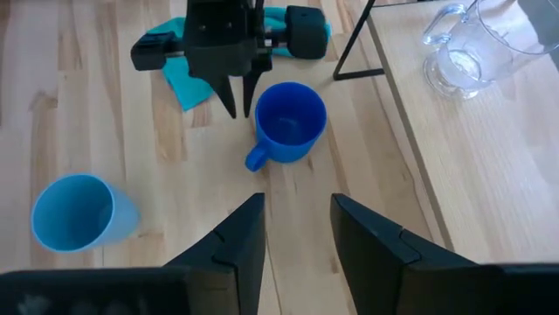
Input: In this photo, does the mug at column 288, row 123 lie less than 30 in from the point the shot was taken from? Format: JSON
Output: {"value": true}
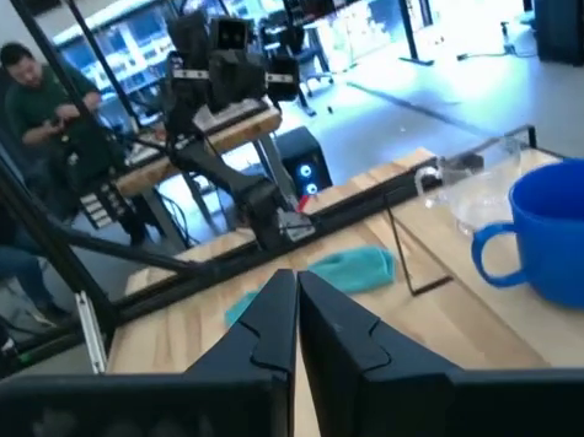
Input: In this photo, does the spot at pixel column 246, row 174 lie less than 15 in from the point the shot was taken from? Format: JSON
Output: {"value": false}
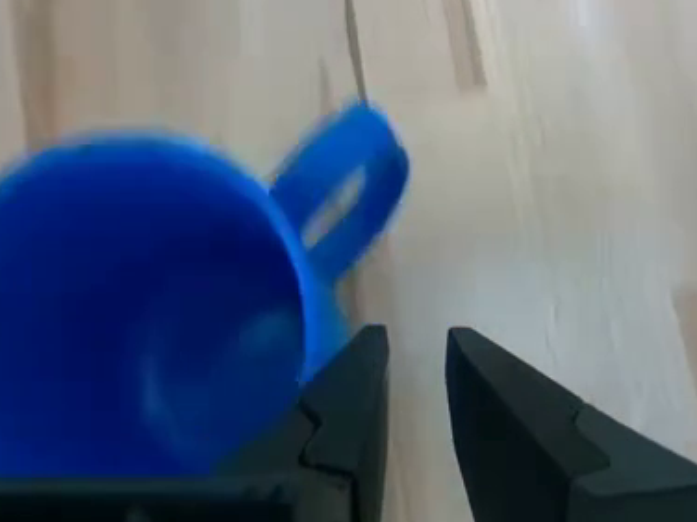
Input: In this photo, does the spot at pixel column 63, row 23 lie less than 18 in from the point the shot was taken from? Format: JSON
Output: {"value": true}
